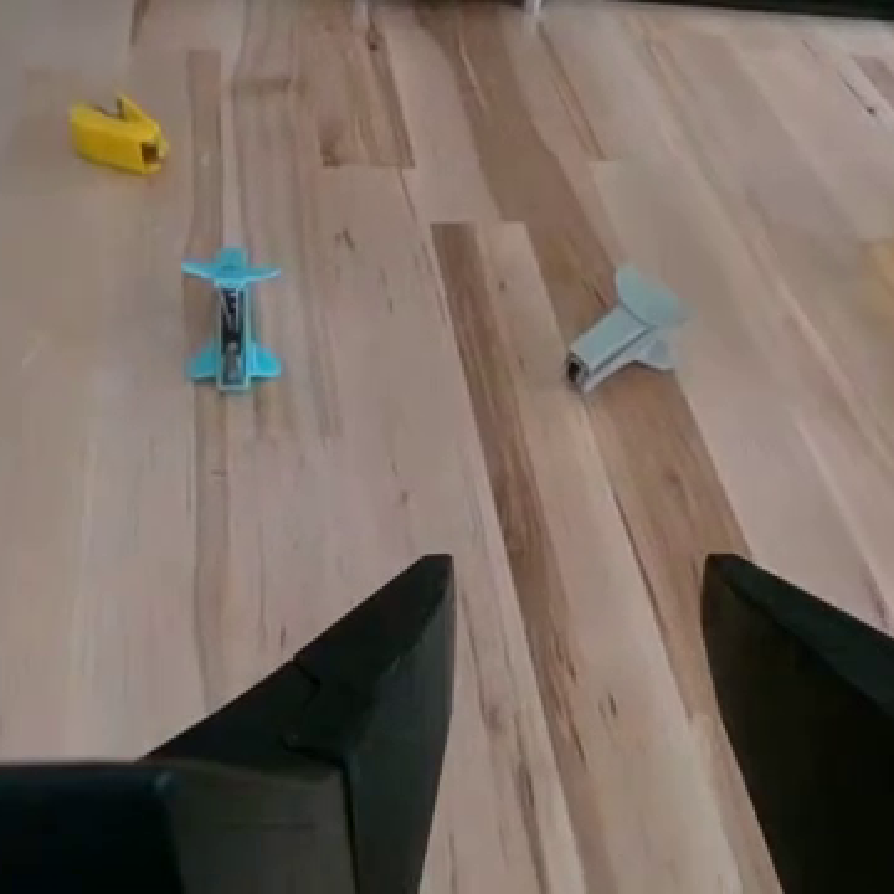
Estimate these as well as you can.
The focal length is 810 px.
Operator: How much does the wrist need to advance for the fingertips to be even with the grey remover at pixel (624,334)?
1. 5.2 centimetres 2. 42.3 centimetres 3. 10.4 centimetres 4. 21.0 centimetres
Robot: 4
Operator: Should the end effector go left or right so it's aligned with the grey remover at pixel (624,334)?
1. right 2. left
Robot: 1
